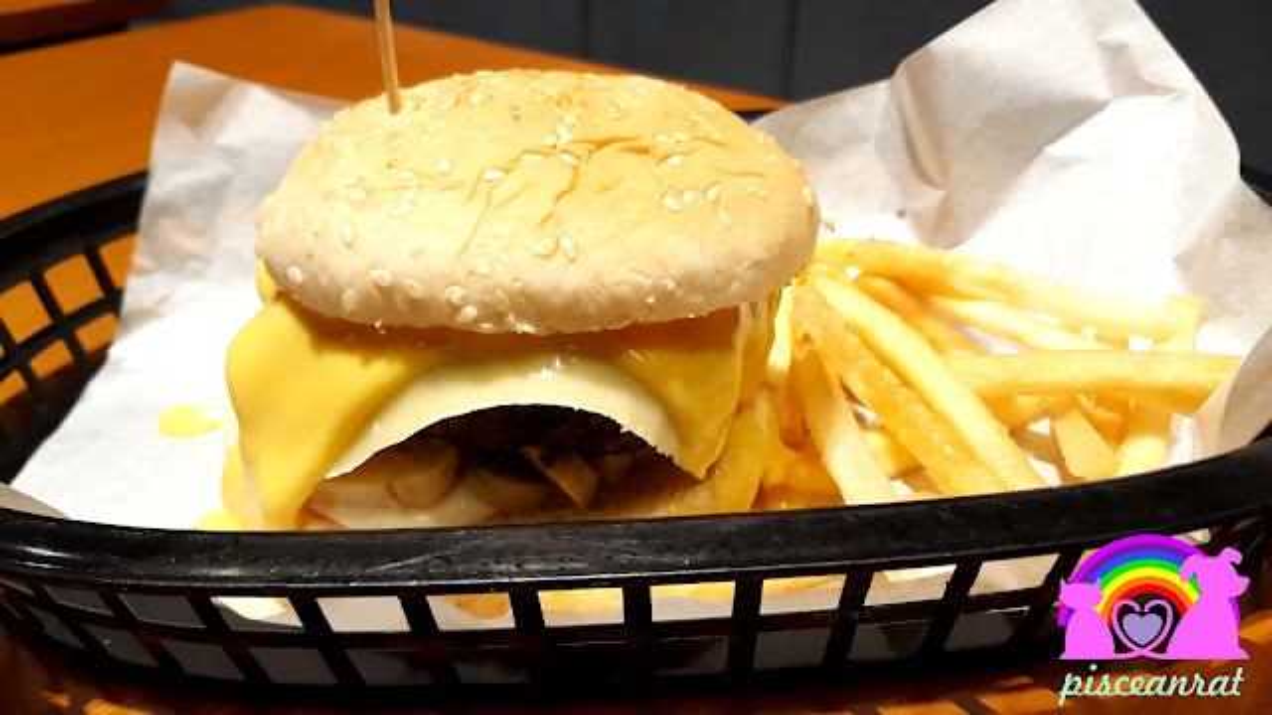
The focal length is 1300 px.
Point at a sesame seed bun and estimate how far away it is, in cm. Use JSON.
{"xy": [535, 207], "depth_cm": 23.4}
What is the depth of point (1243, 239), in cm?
29.5
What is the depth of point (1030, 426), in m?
0.29
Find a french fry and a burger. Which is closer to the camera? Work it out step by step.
French fry: at (1002, 286), depth: about 29.5 cm
Burger: at (513, 310), depth: about 23.0 cm
Comparison: 23.0 < 29.5
Closer: burger
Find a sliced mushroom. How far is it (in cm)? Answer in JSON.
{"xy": [507, 487], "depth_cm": 25.1}
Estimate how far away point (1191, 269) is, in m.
0.31
